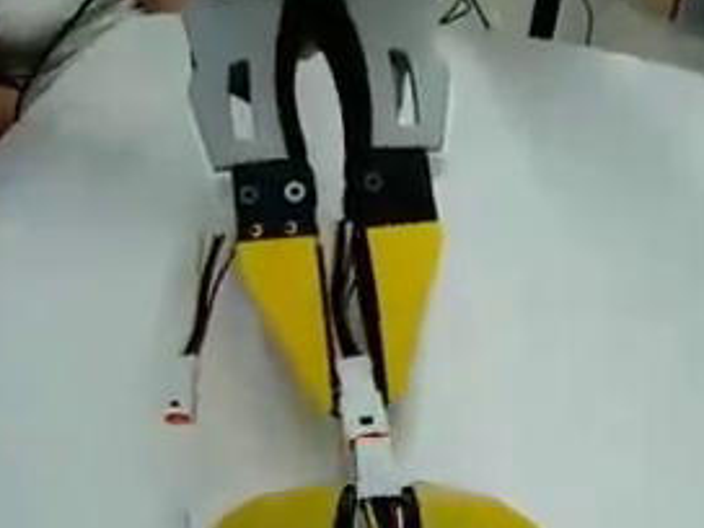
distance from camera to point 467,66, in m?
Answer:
0.432
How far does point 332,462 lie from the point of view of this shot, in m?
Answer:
0.172
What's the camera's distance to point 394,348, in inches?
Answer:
5.6
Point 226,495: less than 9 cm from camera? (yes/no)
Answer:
No
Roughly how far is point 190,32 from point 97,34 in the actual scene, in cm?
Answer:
72.6
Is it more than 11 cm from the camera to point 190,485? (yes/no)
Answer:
Yes
